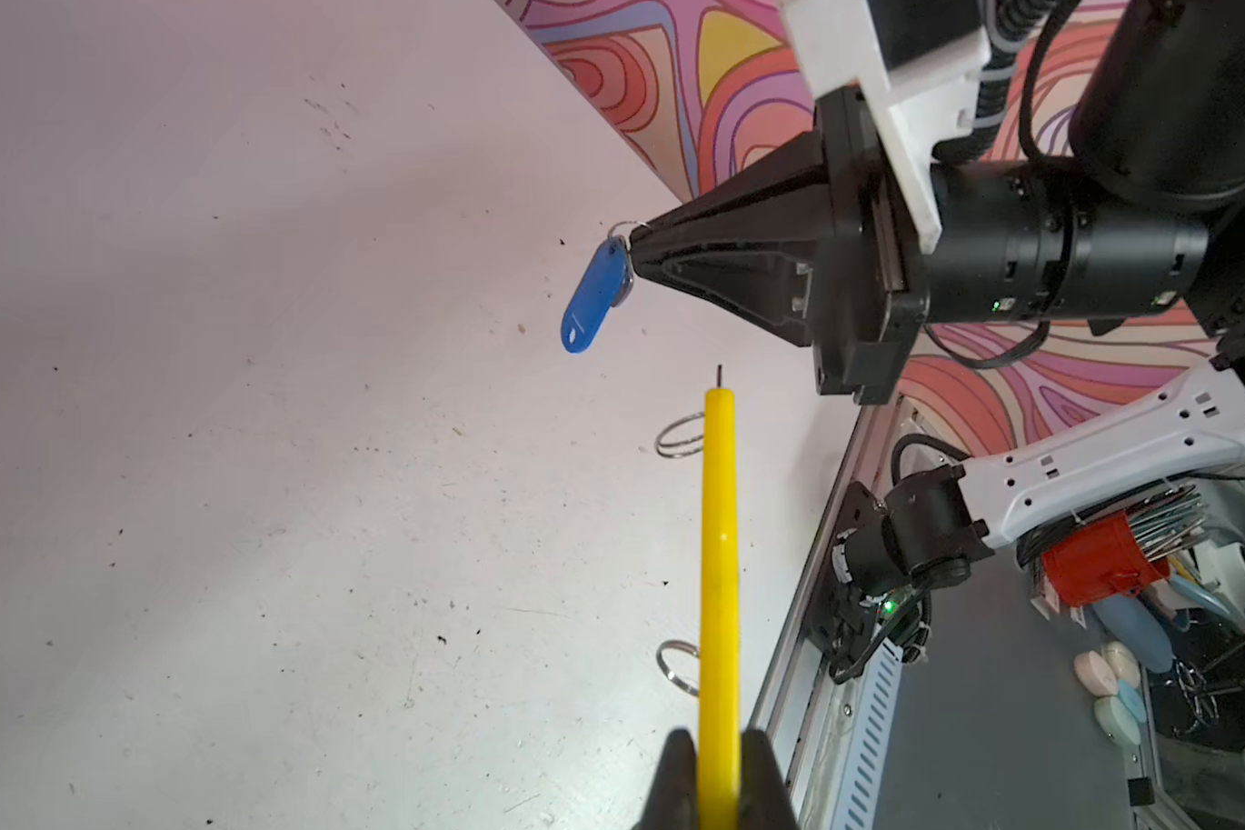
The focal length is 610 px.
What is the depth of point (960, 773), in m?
0.569
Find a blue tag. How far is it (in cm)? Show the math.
Location: (606, 279)
Edge pixels: (569, 351), (624, 243)
Size in pixels = √((624 - 569)² + (351 - 243)²) = 121 px
True size ≈ 4.7 cm
Distance = focal length × true size / size in pixels = 610 × 4.7 / 121 = 23.7 cm
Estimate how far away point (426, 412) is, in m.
0.422
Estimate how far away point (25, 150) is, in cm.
35.0
